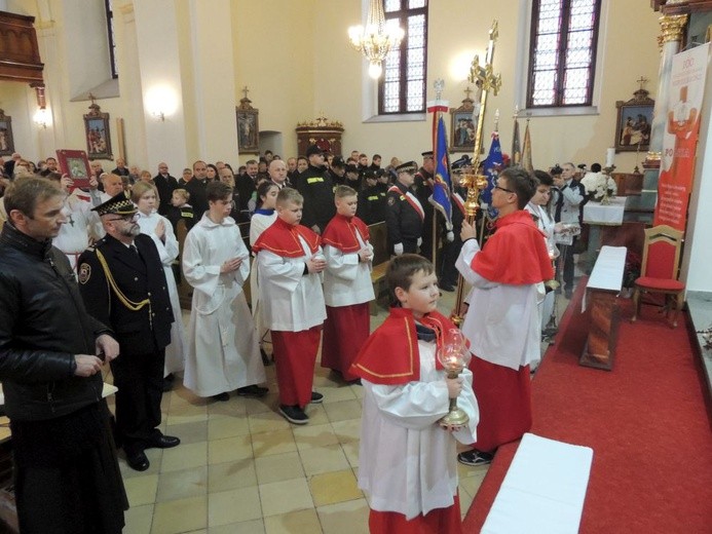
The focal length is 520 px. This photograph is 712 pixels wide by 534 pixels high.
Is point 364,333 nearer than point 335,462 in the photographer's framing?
No

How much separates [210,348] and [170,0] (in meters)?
9.56

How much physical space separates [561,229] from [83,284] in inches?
185

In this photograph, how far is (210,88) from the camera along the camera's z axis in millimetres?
12023

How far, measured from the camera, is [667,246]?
6816mm

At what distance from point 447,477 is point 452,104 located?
13.1 meters

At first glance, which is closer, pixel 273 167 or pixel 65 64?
pixel 273 167

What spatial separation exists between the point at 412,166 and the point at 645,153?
7.58 m

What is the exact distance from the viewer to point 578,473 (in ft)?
7.24

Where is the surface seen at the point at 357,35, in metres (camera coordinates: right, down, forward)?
(0.02, -5.23, 11.85)

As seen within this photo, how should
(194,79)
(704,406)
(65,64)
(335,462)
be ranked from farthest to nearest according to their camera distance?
(65,64) > (194,79) > (704,406) > (335,462)

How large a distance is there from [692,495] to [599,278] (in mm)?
2579

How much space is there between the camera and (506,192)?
11.7ft

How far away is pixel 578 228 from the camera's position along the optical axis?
6.23 metres

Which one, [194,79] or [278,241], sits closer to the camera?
[278,241]

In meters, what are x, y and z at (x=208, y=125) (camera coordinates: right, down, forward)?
(-3.40, -3.25, 12.07)

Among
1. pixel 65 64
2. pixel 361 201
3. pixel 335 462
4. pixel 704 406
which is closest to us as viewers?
pixel 335 462

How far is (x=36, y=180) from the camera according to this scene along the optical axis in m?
2.31

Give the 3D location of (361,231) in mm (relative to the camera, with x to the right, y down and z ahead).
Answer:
(48, -330, 4883)

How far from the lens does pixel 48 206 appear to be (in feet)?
7.43

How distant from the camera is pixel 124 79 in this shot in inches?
566

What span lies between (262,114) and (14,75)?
7699mm

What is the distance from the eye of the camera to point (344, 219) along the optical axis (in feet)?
15.4
